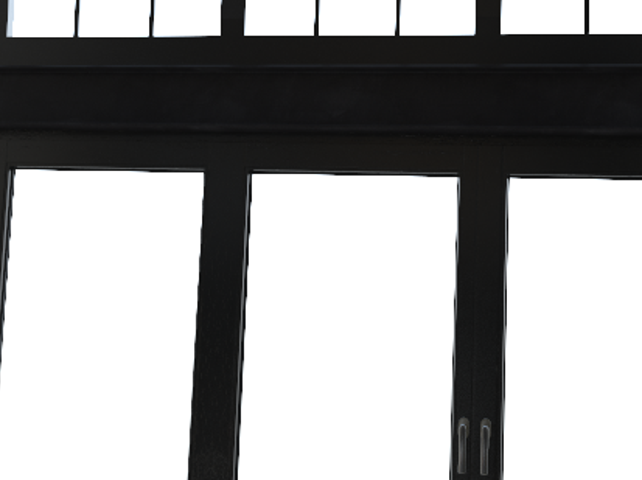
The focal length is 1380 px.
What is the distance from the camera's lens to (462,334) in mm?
5238

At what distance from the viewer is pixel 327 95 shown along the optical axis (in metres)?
5.38

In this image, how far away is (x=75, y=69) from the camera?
5.51 m

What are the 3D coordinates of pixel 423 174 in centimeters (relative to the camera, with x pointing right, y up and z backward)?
(39, 26, -535)

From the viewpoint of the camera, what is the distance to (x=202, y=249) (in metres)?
5.43

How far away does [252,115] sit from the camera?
5420 millimetres

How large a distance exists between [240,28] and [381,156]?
2.55 ft

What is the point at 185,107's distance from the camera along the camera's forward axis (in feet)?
17.9

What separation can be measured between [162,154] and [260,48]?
0.58 metres

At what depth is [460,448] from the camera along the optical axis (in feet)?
16.9

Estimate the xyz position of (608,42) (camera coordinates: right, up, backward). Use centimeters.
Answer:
(109, 75, -526)

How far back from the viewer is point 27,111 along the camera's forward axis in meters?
5.57

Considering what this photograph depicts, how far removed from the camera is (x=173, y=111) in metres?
5.47

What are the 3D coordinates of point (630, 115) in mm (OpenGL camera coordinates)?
(1151, 467, -5193)
